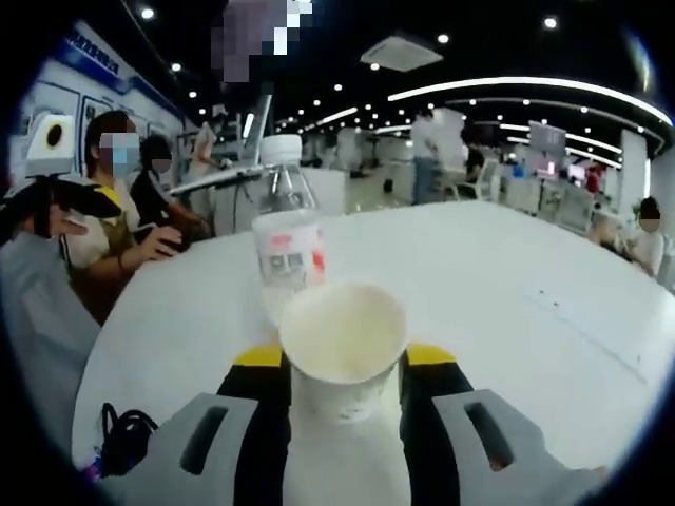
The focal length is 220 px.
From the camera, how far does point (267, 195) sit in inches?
6.12

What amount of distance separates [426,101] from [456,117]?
83.2 cm

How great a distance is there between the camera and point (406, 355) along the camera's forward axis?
3.78 inches

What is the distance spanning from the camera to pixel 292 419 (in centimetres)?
12.2

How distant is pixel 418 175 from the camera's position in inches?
130.23

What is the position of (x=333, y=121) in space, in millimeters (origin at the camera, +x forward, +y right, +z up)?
(4707, -189, 3025)

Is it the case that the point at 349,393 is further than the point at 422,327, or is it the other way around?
the point at 422,327

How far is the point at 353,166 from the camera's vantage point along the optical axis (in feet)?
16.899

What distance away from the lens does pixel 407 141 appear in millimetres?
4916

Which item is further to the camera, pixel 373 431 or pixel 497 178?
pixel 497 178

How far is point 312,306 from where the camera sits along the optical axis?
120mm

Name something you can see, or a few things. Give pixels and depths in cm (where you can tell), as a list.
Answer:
- clear bottle (287, 244)
- cream paper cup (343, 343): 10.4 cm

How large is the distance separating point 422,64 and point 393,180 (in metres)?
2.917

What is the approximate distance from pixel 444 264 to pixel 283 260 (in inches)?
10.51

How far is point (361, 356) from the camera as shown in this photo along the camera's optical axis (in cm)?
9.6

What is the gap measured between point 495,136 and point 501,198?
4.848 ft

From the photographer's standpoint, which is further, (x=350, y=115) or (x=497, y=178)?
(x=350, y=115)

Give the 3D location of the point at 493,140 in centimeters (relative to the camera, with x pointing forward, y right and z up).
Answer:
(231.6, 209.7, 150.6)
